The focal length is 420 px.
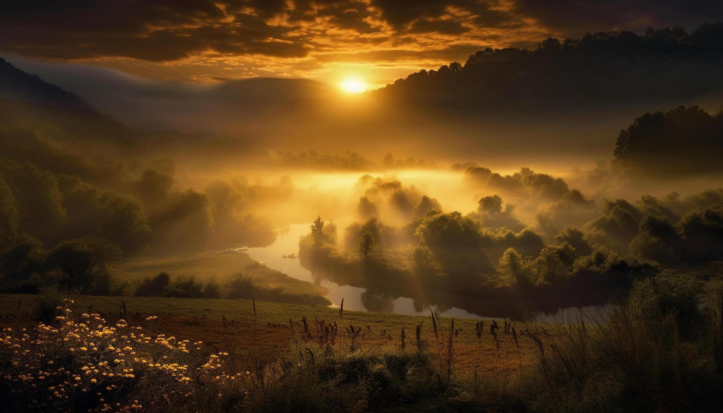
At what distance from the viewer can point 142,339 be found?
12.6 meters

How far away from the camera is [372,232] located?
228ft

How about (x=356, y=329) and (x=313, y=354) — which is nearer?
(x=313, y=354)

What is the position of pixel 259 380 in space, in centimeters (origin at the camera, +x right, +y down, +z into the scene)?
(-212, 363, 880)

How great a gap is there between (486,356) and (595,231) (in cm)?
4863

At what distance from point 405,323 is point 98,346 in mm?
19565

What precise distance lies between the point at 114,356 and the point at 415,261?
153 feet

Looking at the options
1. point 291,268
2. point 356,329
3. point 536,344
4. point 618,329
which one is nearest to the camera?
point 618,329

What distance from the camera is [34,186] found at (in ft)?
223

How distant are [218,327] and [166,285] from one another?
919 inches

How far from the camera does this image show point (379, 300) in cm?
4878

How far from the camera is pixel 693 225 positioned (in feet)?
162

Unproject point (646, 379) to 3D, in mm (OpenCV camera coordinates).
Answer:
(5348, 3240, 7941)

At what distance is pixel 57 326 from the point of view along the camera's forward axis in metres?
11.8

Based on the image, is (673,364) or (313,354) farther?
(313,354)

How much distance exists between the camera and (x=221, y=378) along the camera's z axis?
9.45 meters

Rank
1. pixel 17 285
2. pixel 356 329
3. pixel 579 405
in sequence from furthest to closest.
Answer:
pixel 17 285, pixel 356 329, pixel 579 405

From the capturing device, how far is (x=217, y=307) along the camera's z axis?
30047 mm

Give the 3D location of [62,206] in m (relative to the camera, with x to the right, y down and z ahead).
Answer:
(-50.10, 0.04, 70.94)

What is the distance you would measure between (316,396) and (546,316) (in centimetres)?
3746

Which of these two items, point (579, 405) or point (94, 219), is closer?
point (579, 405)

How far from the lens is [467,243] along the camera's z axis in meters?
61.7

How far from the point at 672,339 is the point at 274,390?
874 centimetres
